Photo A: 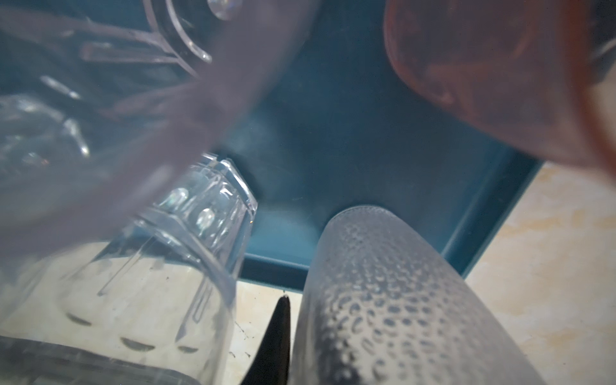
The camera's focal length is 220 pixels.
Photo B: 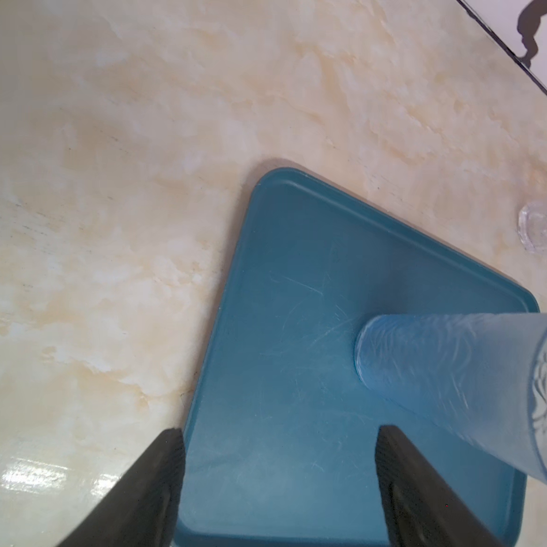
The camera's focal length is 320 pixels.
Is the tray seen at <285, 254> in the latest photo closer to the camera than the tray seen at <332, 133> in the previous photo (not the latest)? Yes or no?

no

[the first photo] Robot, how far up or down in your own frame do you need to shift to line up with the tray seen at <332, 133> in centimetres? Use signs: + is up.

+6.1

